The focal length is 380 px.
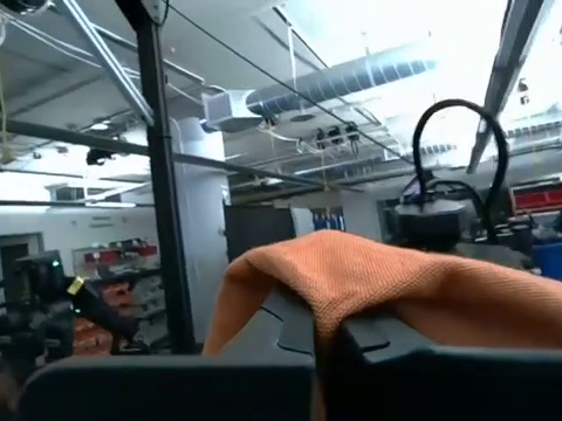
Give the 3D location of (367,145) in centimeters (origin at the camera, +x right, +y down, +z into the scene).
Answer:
(119.5, -90.5, 528.8)

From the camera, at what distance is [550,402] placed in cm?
3.5

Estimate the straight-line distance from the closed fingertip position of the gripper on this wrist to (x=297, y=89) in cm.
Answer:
408.0

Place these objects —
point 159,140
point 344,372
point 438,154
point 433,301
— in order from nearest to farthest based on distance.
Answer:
point 344,372 < point 433,301 < point 159,140 < point 438,154

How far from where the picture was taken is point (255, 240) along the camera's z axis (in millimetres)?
3360

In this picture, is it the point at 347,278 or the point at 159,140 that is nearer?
the point at 347,278

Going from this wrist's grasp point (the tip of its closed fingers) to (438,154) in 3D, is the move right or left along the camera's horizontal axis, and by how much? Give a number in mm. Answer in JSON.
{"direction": "right", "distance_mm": 2039}

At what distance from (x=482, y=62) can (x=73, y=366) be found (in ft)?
16.531

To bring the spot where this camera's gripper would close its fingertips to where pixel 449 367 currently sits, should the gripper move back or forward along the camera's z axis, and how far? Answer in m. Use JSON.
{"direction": "back", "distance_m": 0.072}

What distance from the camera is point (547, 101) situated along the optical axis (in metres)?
4.489

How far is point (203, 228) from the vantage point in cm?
428.6

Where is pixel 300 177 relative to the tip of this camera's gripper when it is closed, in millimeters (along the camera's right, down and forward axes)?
(255, -479, 5117)

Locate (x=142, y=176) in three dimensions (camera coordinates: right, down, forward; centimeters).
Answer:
(-182.4, -45.4, 492.4)

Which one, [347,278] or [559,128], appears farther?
[559,128]

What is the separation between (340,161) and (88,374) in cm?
536.3

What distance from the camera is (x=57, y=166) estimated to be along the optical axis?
15.139ft

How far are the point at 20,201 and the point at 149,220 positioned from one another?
1.479 m

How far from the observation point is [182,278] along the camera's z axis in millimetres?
605

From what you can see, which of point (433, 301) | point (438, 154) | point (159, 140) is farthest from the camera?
point (438, 154)

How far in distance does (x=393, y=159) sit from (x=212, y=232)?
8.869 ft

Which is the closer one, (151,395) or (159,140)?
(151,395)

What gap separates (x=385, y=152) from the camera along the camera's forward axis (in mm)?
5262

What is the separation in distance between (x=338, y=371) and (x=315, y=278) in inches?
0.85

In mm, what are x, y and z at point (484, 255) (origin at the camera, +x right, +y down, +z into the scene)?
(156, 35, 292)

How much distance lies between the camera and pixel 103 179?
4.815 meters

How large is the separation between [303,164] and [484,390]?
5.324m

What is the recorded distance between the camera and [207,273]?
4131 millimetres
